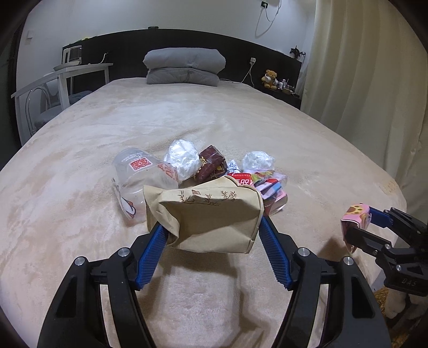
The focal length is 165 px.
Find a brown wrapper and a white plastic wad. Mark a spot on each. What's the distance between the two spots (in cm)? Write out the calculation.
Brown wrapper: at (210, 163), depth ≈ 23.3 cm
White plastic wad: at (181, 158), depth ≈ 21.4 cm
Offset across the image ≈ 3.7 cm
Depth offset = 23.3 - 21.4 = 1.9 cm
Total distance = √(offset across the image² + depth offset²) = √(3.7² + 1.9²) = 4.2 cm
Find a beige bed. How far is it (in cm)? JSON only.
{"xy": [214, 120], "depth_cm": 43.4}
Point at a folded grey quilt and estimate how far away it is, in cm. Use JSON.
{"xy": [185, 64], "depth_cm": 107.1}
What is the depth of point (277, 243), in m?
0.081
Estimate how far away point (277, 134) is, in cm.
45.3
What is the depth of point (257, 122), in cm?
50.3
